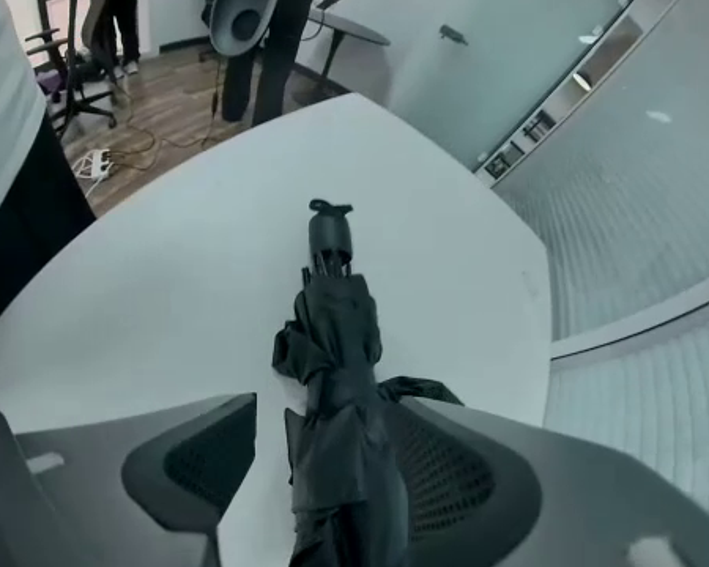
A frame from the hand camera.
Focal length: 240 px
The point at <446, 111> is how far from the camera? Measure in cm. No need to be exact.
174 cm
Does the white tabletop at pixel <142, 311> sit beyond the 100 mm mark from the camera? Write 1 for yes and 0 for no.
1
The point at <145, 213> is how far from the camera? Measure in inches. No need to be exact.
7 in
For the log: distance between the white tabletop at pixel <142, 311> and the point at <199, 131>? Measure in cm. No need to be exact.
163 cm
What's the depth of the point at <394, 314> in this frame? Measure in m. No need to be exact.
0.26 m
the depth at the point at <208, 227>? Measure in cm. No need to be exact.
21 cm
